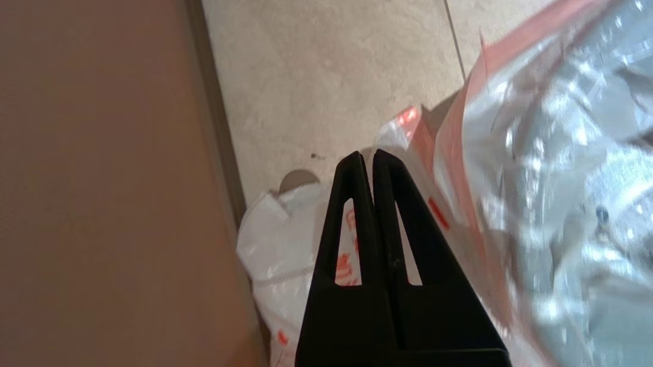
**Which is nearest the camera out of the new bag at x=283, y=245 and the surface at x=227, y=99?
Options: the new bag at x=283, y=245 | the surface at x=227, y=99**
the new bag at x=283, y=245

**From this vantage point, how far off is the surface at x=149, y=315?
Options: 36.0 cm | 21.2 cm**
36.0 cm

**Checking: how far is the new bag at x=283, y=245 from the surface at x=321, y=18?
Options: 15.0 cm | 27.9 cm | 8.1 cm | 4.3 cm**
27.9 cm

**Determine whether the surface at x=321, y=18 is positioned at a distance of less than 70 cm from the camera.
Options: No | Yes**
Yes

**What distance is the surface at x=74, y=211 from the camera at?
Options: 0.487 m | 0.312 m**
0.312 m

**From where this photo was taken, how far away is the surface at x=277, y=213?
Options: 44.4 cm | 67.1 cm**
44.4 cm

